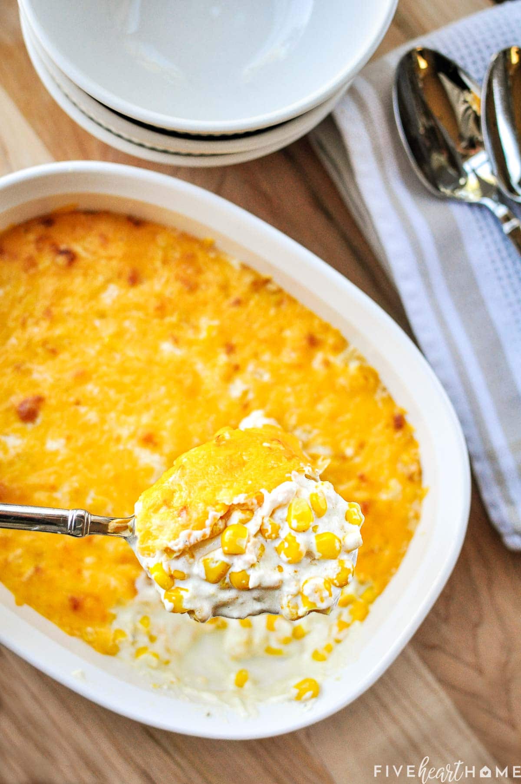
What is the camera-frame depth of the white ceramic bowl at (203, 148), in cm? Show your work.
Edges: (18, 8), (344, 94)
True size across the line of sight ≈ 12.7 cm
Apparent size = sqrt((344 - 18)^2 + (94 - 8)^2) = 337 px
Focal length ≈ 1680 px
Depth = focal length * true size / apparent size = 1680 * 12.7 / 337 = 63.3 cm
